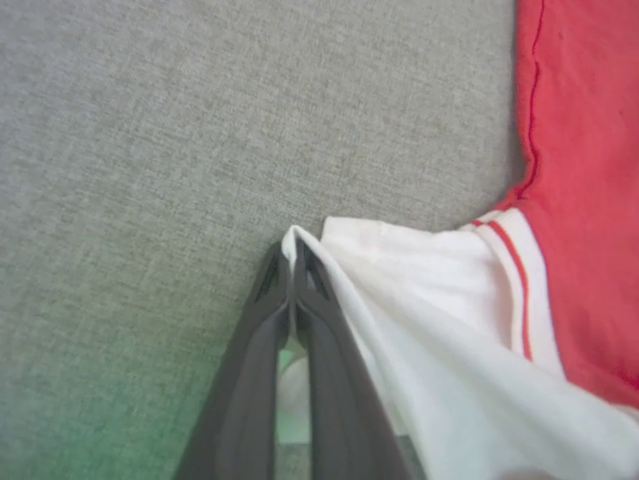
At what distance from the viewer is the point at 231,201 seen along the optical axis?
9.6cm

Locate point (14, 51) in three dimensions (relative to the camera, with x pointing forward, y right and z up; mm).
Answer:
(85, -94, 59)

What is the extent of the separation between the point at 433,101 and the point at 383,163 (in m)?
0.036

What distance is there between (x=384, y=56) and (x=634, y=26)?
14.6 centimetres

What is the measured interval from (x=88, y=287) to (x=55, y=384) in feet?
0.085

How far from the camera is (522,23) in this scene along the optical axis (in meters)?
0.145

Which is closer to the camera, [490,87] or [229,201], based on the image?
[229,201]

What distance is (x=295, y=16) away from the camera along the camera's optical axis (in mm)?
117

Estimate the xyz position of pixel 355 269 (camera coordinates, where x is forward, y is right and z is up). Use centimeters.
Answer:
(10.1, 1.1, -0.9)

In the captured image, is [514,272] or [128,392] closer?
[128,392]

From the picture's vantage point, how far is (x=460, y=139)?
0.126m

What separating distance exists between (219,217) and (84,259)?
0.039 meters

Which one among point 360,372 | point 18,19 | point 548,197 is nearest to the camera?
point 360,372

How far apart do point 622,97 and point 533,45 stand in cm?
5.7

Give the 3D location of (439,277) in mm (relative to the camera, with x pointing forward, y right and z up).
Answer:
(112, 39, -12)

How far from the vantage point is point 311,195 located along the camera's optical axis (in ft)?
0.342

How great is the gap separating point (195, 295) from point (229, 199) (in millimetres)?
30

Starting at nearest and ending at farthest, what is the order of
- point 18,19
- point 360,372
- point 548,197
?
1. point 360,372
2. point 18,19
3. point 548,197

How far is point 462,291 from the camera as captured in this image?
114mm

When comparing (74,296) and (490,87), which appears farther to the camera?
(490,87)

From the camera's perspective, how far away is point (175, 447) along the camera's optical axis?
0.273 ft

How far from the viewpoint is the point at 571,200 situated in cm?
13.5

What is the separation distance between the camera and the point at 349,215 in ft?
0.351
